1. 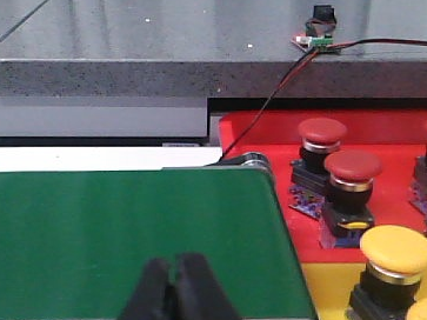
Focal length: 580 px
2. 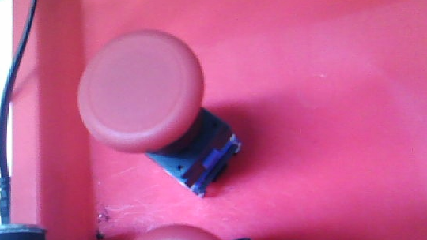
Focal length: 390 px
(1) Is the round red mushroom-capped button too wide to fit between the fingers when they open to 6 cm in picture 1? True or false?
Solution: False
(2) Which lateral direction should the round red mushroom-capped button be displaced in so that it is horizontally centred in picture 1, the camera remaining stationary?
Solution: Left
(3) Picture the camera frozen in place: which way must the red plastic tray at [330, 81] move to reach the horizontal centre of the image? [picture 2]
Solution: Left
